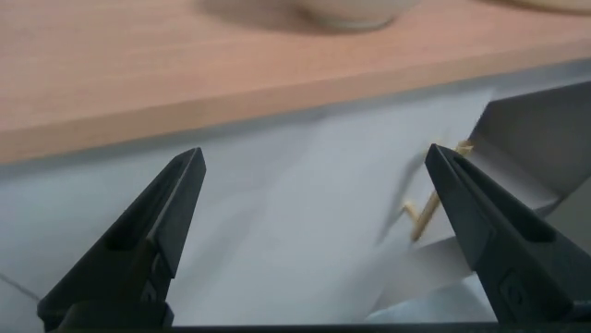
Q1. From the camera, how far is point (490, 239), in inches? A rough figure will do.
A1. approx. 3 in

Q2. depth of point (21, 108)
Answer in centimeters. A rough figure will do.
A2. approx. 13 cm

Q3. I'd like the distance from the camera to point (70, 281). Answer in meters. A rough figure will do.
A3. approx. 0.07 m

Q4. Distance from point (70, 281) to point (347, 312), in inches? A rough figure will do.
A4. approx. 25 in

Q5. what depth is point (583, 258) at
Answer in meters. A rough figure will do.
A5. approx. 0.07 m

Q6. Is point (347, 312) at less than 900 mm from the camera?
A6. yep

